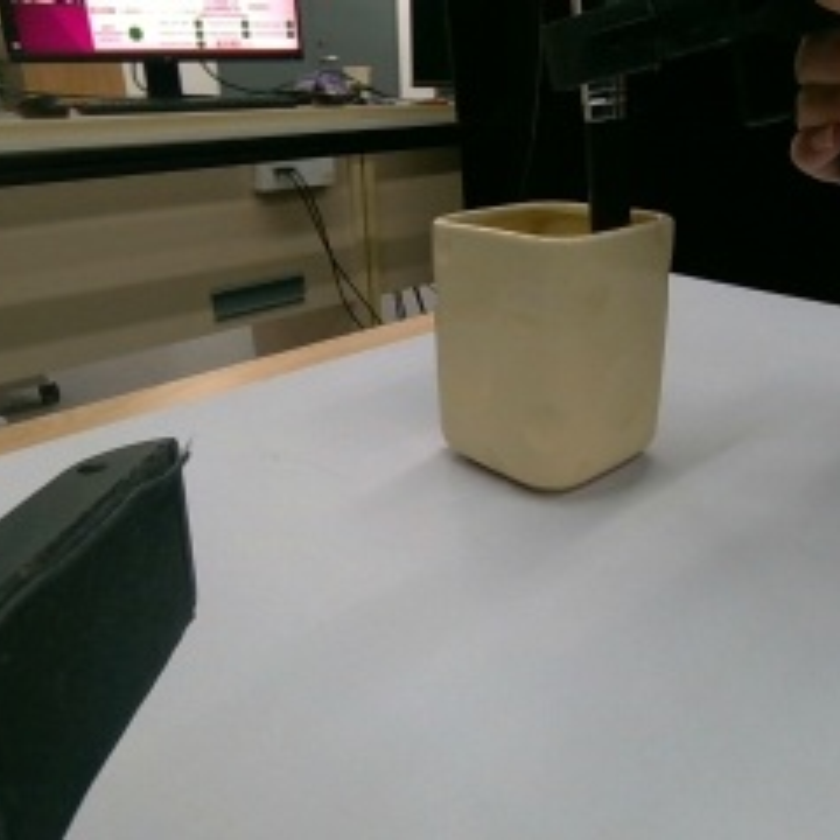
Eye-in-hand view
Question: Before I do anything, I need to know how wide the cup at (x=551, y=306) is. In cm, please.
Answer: 9.6

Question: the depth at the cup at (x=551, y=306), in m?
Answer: 0.285

